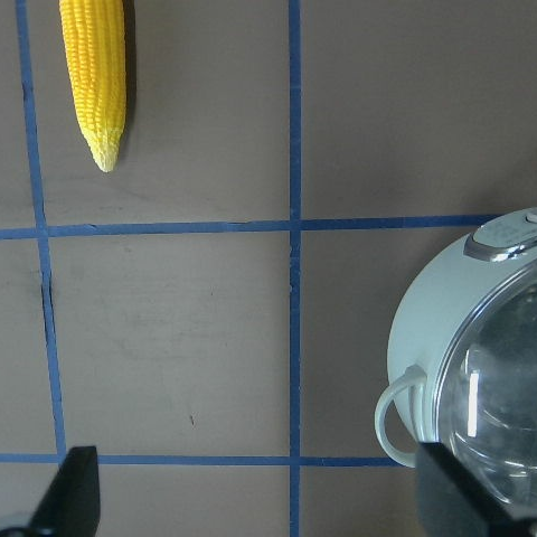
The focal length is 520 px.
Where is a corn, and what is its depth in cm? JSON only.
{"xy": [93, 22], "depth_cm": 41.7}
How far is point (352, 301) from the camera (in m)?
0.486
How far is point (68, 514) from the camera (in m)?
0.118
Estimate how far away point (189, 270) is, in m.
0.491
